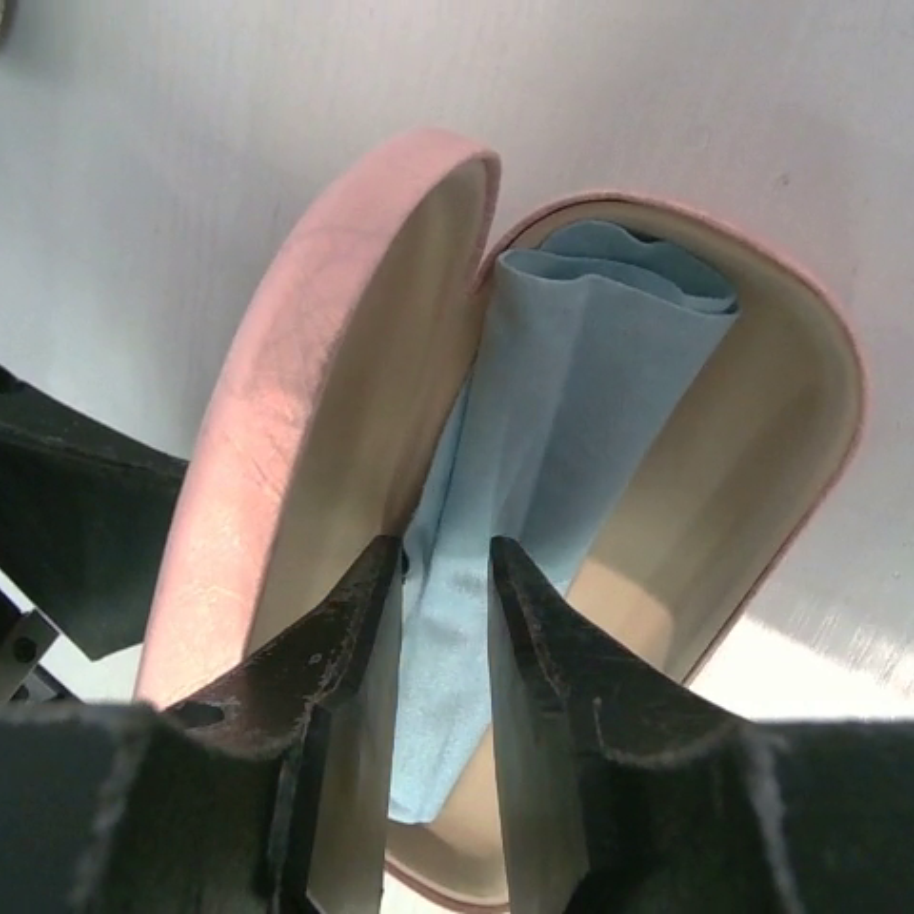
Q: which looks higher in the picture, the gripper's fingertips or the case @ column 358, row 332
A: In the picture, the case @ column 358, row 332 appears higher than the gripper's fingertips.
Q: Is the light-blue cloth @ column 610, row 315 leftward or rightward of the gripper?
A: I'm going with right.
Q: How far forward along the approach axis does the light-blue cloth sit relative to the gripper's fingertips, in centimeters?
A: Something like 1.1 centimeters.
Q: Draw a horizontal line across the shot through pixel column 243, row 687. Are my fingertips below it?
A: No.
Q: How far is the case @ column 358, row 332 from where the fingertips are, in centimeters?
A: It's 6.0 centimeters.
